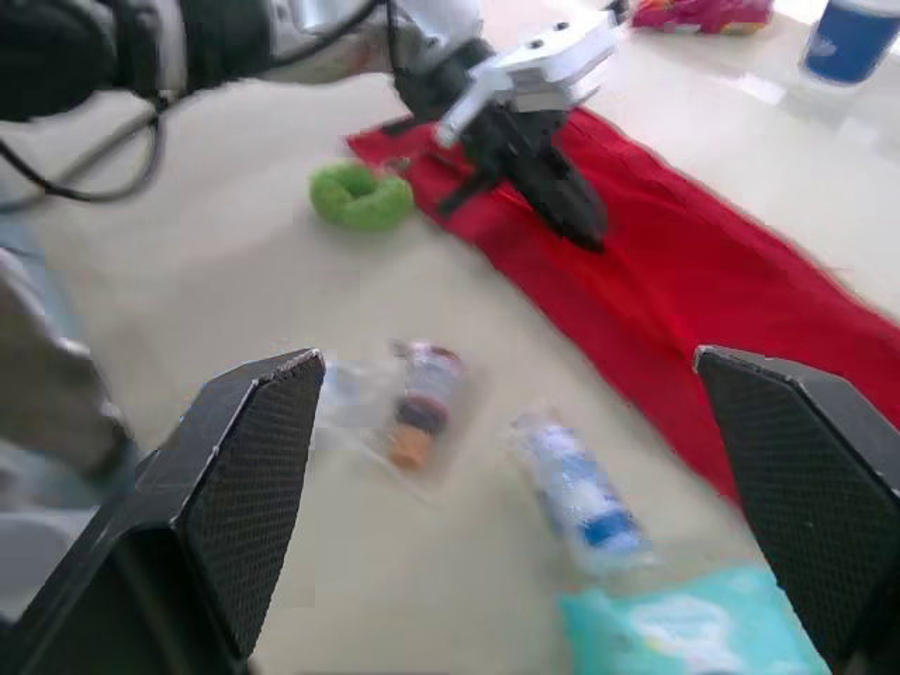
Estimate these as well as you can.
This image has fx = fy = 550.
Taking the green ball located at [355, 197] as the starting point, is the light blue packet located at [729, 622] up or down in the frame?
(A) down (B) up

A

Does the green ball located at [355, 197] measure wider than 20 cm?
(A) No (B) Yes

A

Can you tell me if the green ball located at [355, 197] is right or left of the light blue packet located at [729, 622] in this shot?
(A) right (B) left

B

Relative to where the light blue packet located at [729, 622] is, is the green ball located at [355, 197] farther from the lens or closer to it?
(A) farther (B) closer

A

